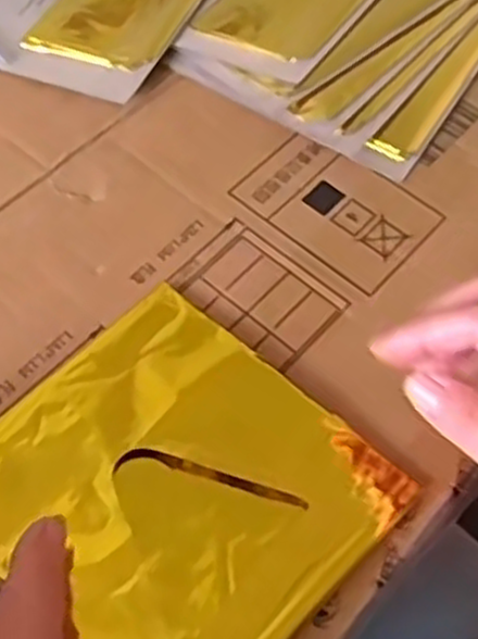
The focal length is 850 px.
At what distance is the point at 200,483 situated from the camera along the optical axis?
1.145 ft

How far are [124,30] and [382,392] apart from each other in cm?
25.3

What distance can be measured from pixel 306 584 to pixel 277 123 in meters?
0.233

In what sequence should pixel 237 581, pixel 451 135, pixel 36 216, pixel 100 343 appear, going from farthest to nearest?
pixel 451 135 → pixel 36 216 → pixel 100 343 → pixel 237 581

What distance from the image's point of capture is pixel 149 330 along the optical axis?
0.384 meters

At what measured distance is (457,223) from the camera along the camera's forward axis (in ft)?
1.434

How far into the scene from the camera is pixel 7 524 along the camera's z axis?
33.0 cm

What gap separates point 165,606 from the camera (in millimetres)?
320

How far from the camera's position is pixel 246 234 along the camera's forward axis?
0.422 meters

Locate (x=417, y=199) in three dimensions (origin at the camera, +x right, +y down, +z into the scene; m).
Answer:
(0.091, -0.062, 0.443)

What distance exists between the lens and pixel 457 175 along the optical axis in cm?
45.1

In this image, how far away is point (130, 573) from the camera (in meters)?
0.324

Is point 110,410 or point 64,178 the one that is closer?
point 110,410

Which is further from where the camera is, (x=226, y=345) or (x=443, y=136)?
(x=443, y=136)

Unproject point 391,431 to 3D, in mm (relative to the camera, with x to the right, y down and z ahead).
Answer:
(64, 47, 375)

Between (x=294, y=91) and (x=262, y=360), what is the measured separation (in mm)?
154

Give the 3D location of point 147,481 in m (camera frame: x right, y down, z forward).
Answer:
(-0.037, 0.064, 0.344)

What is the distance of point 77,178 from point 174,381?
0.431 ft

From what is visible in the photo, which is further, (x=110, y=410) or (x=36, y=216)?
(x=36, y=216)

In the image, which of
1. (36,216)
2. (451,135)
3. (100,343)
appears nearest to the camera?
(100,343)

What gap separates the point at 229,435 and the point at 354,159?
17.0 cm

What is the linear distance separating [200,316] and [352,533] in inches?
4.46

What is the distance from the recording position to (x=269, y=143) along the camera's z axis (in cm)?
44.9
